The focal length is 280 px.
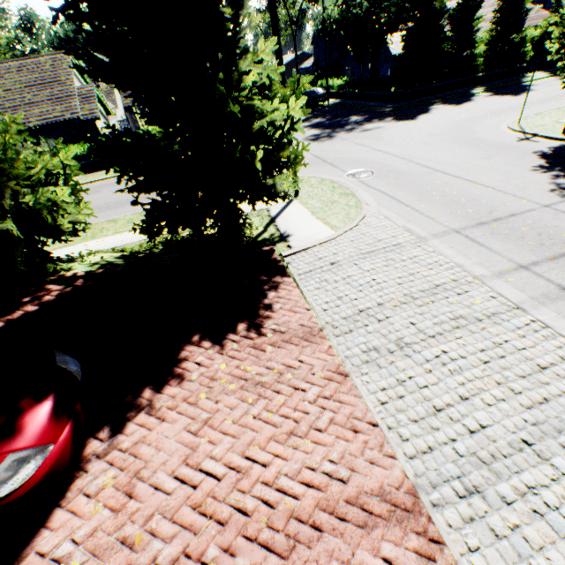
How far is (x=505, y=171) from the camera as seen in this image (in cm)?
970

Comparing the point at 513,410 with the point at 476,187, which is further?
the point at 476,187

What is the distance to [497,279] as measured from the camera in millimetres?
5598

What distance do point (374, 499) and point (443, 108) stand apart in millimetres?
24860

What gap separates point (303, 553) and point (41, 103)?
31171 mm

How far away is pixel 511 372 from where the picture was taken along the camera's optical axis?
4.00m

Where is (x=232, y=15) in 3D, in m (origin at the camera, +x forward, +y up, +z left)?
(5.23, 4.94, 0.92)

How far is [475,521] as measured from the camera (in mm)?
2898

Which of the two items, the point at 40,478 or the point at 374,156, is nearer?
the point at 40,478

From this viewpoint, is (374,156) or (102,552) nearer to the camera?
(102,552)

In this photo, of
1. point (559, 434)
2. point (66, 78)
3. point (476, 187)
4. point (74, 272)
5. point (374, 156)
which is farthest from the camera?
point (66, 78)

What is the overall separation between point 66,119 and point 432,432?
95.6 ft

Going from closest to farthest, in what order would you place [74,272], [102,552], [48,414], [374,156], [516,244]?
[102,552], [48,414], [516,244], [74,272], [374,156]

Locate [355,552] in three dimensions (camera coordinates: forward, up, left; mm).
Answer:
(2766, -2640, -713)

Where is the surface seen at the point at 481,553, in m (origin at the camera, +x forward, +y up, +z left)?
(2.71, -2.61, -1.91)

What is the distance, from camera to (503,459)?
3250 mm

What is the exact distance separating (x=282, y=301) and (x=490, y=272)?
169 inches

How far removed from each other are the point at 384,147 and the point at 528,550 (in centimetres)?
1522

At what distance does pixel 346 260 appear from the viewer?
688cm

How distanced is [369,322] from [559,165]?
9886mm

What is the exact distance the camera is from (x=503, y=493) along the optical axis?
3.02m

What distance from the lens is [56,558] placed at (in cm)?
275

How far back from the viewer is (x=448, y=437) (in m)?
3.53
